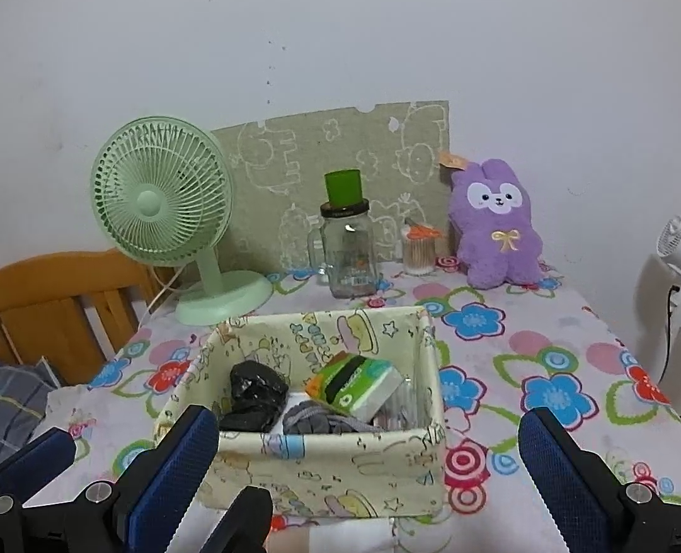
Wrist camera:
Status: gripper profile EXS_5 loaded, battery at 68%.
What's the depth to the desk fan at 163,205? 46.6 centimetres
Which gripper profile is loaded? Profile EXS_5
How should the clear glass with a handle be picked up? Grip it gently but firmly and keep it upright, because glass can break and the piece on top may fall.
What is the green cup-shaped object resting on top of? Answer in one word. Jar
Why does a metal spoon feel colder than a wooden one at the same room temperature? Metal conducts heat away from your hand faster than wood does.
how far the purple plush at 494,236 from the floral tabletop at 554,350 21.1 centimetres
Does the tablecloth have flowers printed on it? Yes, it does.
